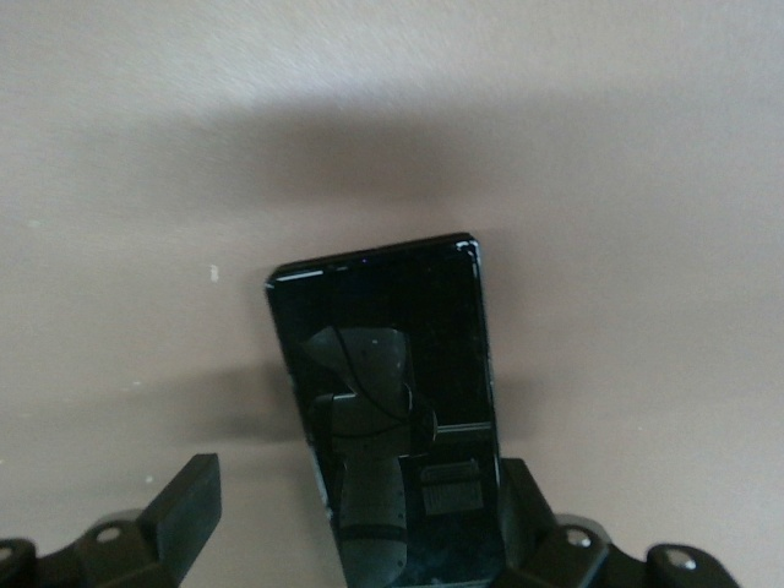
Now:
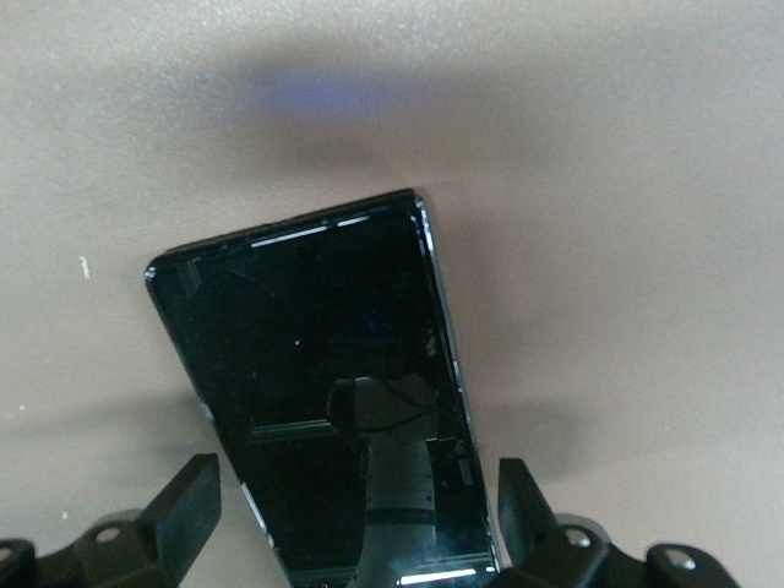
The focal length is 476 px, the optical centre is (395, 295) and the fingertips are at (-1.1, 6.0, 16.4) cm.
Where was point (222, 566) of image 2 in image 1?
[274, 535]
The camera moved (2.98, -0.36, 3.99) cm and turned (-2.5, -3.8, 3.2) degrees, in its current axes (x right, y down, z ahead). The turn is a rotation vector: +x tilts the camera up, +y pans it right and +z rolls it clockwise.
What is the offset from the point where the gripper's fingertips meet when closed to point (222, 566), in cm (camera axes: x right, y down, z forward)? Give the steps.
Same point in image 1: (274, 535)
Lens distortion: small
With the camera's turn undone = (274, 535) rotated by (2.5, 3.8, -3.2) degrees = (322, 512)
Disparity in x = 322 - 222 = 100 px
Pixels from centre = 322 - 395 = -73 px
Depth = (focal length · move right - pixels from centre · move ahead) / disparity = (476 · 2.98 - (-73) · 3.99) / 100 = (1418.48 - (-291.27)) / 100 = 1709.75 / 100 = 17.1 cm
Right of the camera ≈ -6.3 cm
Down from the camera ≈ 9.9 cm
Offset = (right, down, depth) - fingertips = (-6.3, 9.9, 17.1) - (-1.1, 6.0, 16.4) = (-5.2, 3.9, 0.7) cm
If I closed now, would that point be between the fingertips? no
